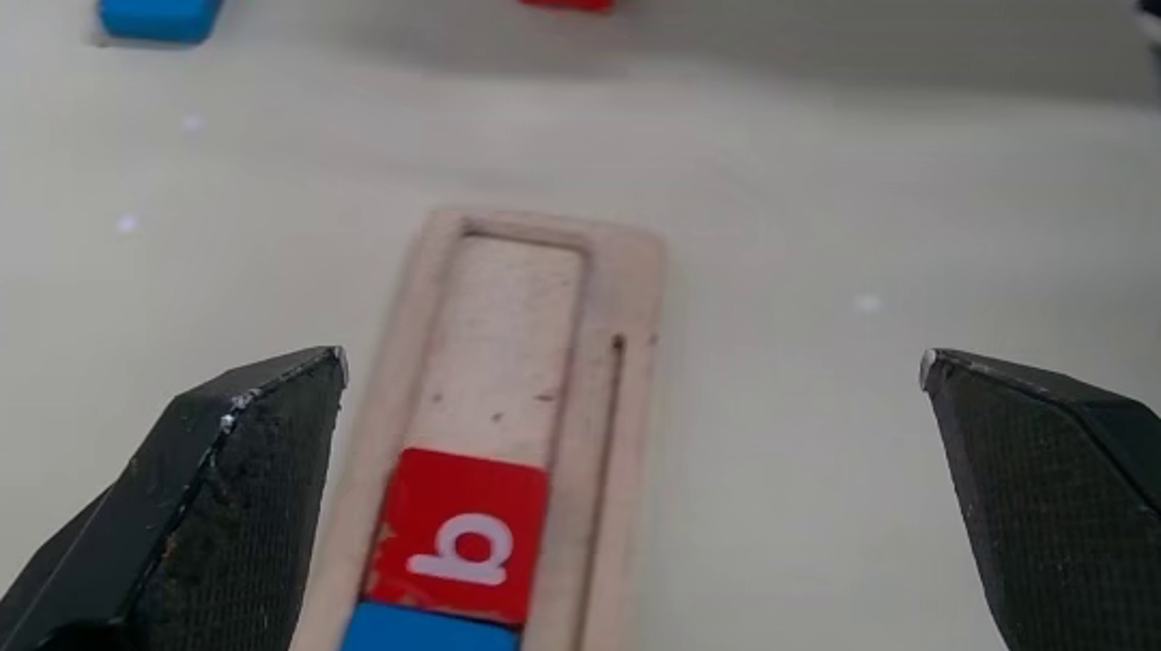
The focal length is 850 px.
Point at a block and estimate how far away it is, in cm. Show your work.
Pixel: (456, 551)
Edge pixels: (381, 520), (537, 549)
Size in the image = √((537 - 381)² + (549 - 520)²) = 159 px
True size ≈ 3.0 cm
Depth = focal length × true size / size in the image = 850 × 3.0 / 159 = 16.0 cm
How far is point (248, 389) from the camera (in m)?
0.079
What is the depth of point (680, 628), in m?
0.165
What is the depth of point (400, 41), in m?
0.247
